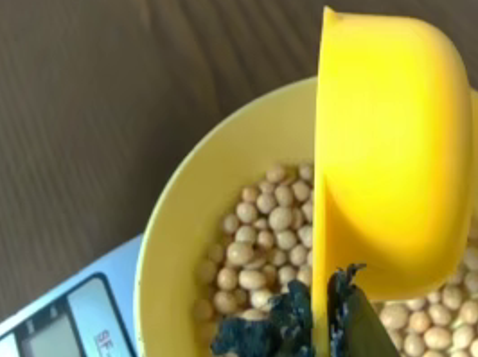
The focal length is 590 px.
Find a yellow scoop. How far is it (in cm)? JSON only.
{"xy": [394, 115], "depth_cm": 10.5}
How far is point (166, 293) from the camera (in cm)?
16.1
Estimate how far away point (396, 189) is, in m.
0.103
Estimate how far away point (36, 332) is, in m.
0.220
